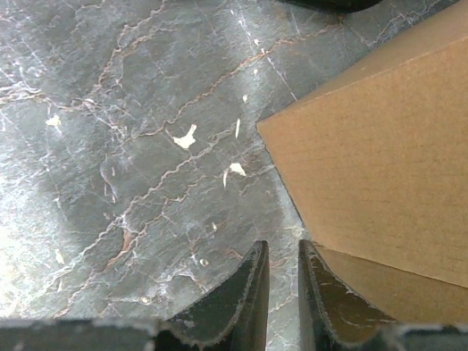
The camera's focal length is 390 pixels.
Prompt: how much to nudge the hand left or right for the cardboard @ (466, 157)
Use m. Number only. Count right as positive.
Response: 0.037

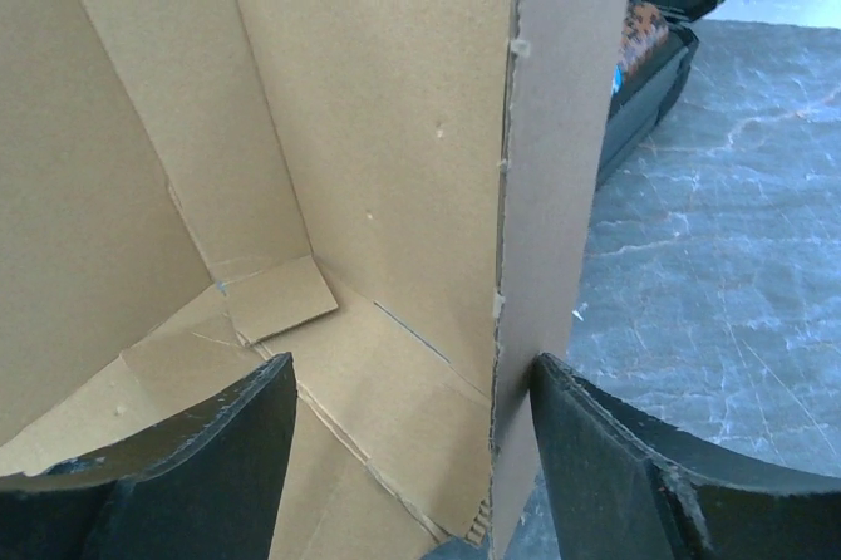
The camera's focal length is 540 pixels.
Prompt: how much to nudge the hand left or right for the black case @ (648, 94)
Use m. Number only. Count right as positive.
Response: 0.142

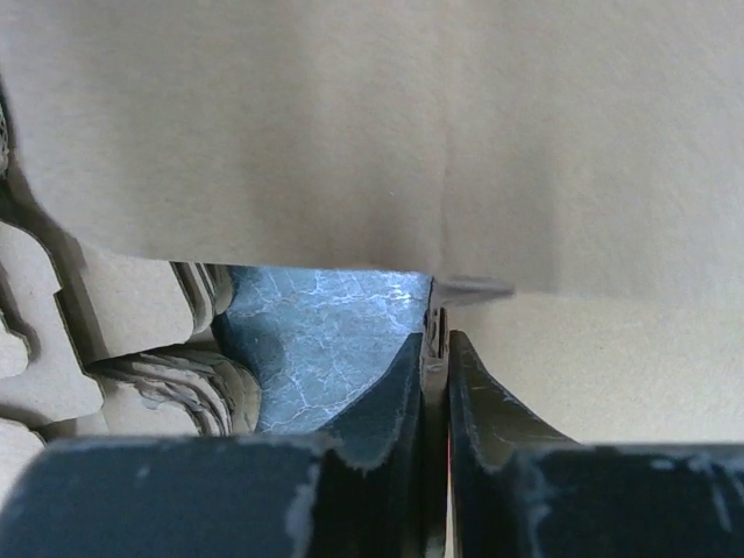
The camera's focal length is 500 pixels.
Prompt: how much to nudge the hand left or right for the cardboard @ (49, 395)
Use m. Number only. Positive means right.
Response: -0.120

